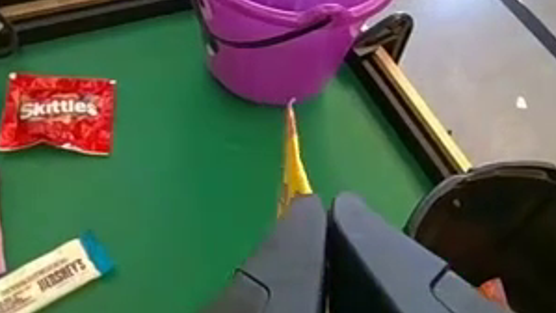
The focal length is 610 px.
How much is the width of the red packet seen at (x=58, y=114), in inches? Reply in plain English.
Side to side, the width of the red packet seen at (x=58, y=114) is about 3.2 in.
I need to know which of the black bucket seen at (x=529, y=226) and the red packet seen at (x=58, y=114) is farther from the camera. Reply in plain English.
As for the black bucket seen at (x=529, y=226) and the red packet seen at (x=58, y=114), the farther away is the red packet.
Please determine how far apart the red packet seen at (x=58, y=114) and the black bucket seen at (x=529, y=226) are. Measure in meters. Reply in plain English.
The 3D distance between the red packet seen at (x=58, y=114) and the black bucket seen at (x=529, y=226) comes to 0.347 m.
